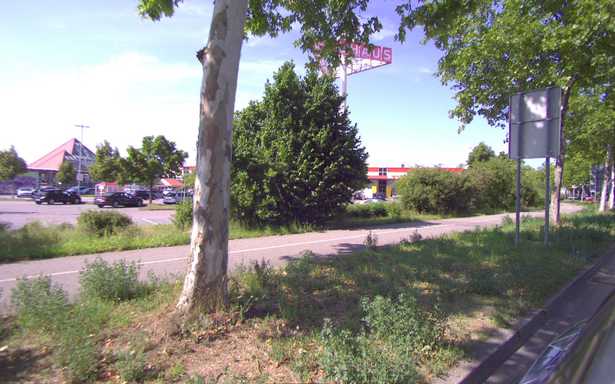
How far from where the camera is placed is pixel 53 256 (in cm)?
694

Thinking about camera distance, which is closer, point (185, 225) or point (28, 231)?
point (28, 231)

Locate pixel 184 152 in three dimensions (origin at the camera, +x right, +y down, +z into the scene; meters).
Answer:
(-12.17, -3.49, 32.58)

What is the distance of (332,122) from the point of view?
13792 mm

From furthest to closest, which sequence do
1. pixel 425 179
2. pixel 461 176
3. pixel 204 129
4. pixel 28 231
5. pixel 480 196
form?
pixel 480 196 → pixel 461 176 → pixel 425 179 → pixel 28 231 → pixel 204 129

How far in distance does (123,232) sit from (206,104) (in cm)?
680

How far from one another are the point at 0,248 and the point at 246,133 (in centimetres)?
854

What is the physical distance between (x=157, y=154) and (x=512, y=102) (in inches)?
1216

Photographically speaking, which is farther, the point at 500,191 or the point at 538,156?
the point at 500,191

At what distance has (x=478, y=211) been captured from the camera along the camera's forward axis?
77.6 ft

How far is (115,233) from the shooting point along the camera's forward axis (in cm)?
900

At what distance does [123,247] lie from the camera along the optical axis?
25.8ft

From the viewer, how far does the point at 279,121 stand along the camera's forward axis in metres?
13.7

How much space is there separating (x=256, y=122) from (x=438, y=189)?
1239 cm

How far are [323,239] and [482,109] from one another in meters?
11.2

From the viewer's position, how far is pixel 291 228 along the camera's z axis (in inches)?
459

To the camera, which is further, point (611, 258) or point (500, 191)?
point (500, 191)

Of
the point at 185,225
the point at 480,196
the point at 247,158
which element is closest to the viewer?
the point at 185,225

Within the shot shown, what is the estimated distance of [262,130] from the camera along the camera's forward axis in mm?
13724

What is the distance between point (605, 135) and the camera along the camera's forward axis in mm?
22473

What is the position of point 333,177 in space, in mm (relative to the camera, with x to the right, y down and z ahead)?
(1194, -406, 12469)

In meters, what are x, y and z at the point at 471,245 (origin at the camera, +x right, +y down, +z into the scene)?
(4.41, 1.46, 8.35)

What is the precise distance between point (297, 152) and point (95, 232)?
7.39 metres
